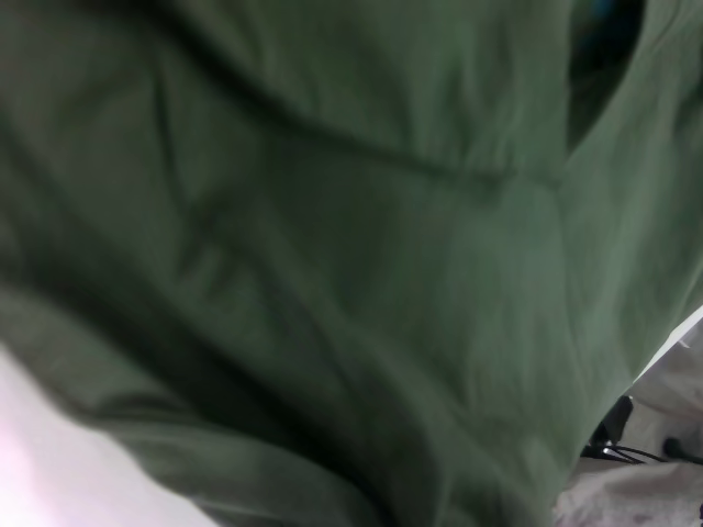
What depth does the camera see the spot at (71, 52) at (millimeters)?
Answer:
147 mm.
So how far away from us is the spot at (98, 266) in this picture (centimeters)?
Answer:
15.7 cm.
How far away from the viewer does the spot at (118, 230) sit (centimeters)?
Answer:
15.8 cm.
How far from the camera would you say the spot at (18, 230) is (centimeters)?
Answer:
14.6 cm.
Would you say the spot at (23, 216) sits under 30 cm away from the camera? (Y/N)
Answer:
Y.
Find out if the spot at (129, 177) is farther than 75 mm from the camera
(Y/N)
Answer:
Y.
